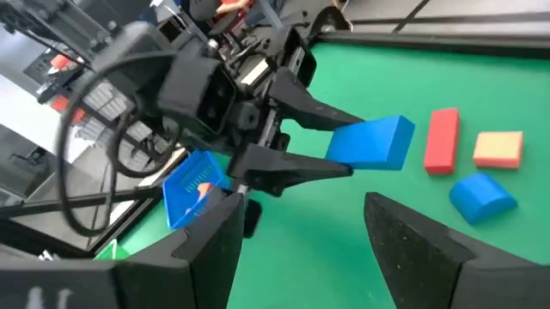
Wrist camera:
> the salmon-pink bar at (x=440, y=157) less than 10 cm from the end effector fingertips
no
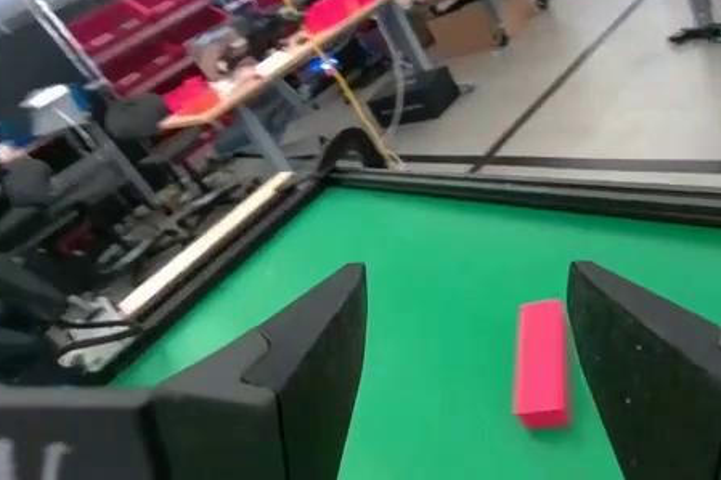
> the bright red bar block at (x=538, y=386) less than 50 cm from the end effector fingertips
yes
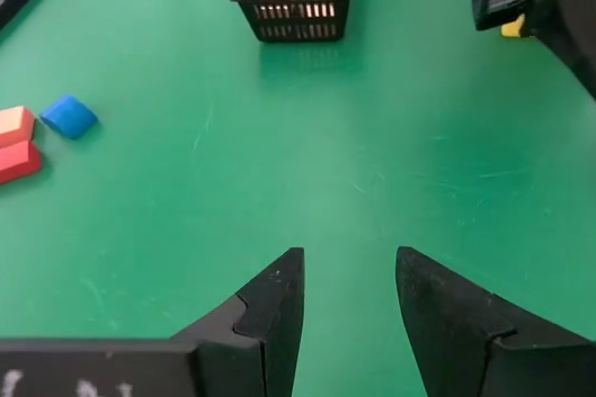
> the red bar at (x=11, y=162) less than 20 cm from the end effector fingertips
no
